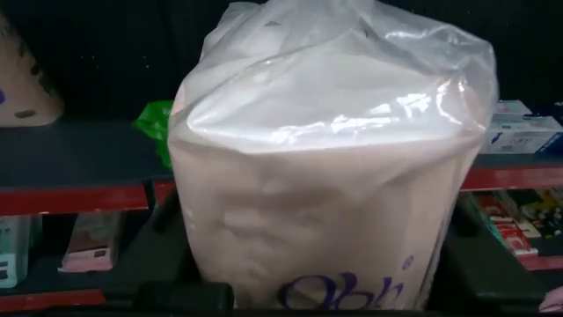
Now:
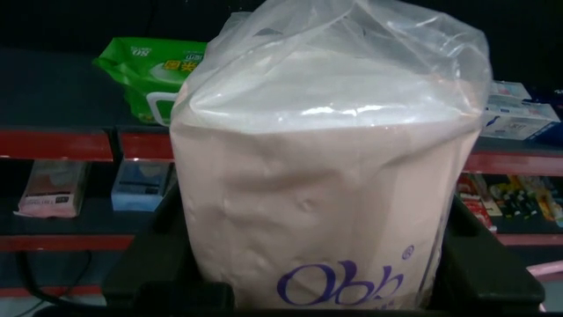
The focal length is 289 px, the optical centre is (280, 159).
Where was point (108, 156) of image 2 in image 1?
[143, 204]
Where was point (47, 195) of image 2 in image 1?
[86, 251]
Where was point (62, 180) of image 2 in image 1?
[100, 235]
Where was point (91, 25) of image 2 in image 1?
[127, 95]
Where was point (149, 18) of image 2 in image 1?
[174, 83]
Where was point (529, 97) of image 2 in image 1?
[529, 112]
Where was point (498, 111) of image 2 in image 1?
[499, 128]
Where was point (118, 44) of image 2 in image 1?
[152, 108]
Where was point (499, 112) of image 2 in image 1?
[500, 128]
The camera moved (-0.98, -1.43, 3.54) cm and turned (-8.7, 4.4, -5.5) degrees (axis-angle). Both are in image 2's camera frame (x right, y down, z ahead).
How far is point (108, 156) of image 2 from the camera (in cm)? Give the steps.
Match in image 1: (143, 204)
Lens distortion: small
Without the rotation = (143, 204) rotated by (8.7, -4.4, 5.5) degrees = (114, 146)
Shift in y = 146 - 156 = -10 px
Pixels from centre = 146 - 159 = -13 px
Depth = (focal length * move down - pixels from centre * move ahead) / shift = (289 * (-1.43) - (-13) * 3.54) / (-10) = (-413.27 - (-46.02)) / (-10) = -367.25 / (-10) = 36.7 cm
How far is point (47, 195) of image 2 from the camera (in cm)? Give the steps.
Match in image 1: (86, 251)
Lens distortion: small
Without the rotation = (86, 251) rotated by (8.7, -4.4, 5.5) degrees = (53, 188)
Shift in y = 188 - 195 = -7 px, too small to triangulate
Estimated depth ≈ 68.0 cm
